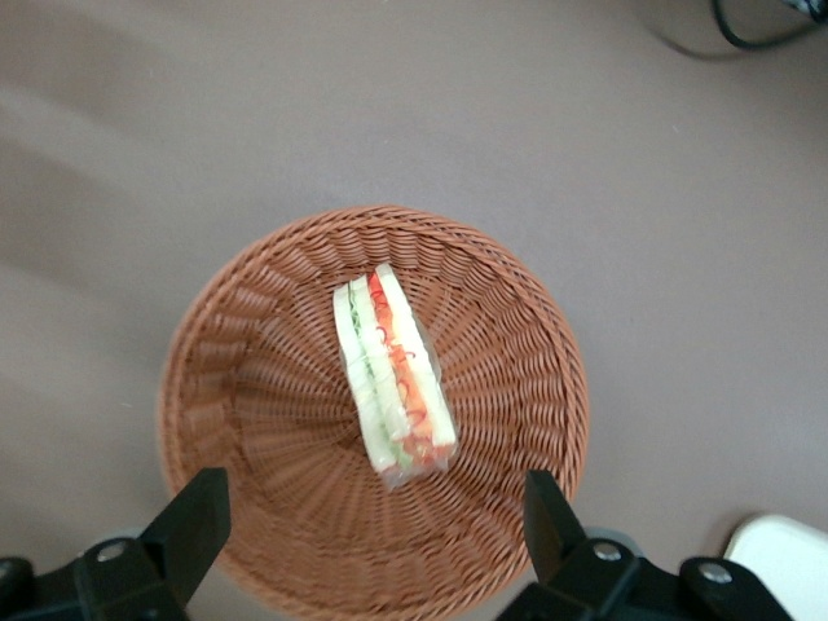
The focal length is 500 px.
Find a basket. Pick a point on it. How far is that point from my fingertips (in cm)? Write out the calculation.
Where the fingertips would meet: at (380, 478), depth ≈ 16.3 cm
Basket: at (326, 544), depth ≈ 37.6 cm
Forward = object depth − fingertip depth = 37.6 − 16.3 = 21.3 cm
Right of the fingertips ≈ -5.6 cm
Down from the fingertips ≈ 11.8 cm
Straight-line distance = √(forward² + right² + down²) = √(21.3² + (-5.6)² + 11.8²) = 25.0 cm
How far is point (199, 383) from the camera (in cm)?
35.0
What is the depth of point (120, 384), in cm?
38.1
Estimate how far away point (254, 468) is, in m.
0.375
